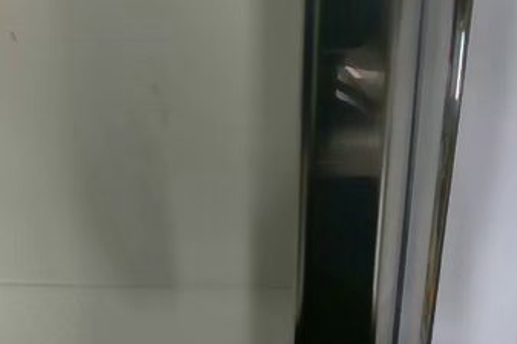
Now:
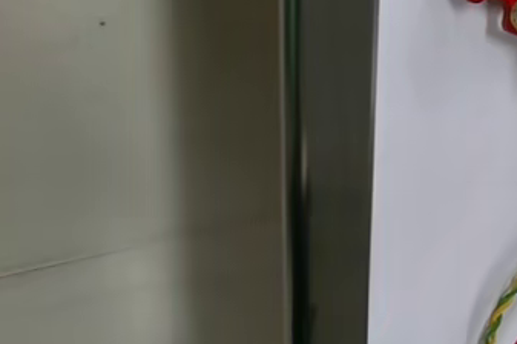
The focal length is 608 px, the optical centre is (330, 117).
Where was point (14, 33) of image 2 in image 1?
out of view
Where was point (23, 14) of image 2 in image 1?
out of view
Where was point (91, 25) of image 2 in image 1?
out of view
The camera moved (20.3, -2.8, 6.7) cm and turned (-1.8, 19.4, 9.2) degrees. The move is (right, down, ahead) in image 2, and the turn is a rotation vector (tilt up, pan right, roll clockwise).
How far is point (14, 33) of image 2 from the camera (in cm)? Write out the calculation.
Match in image 1: out of view, so can't triangulate
Depth by eye ≈ 9.7 cm
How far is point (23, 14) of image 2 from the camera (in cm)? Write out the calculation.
Match in image 1: out of view, so can't triangulate
Depth by eye ≈ 9.7 cm
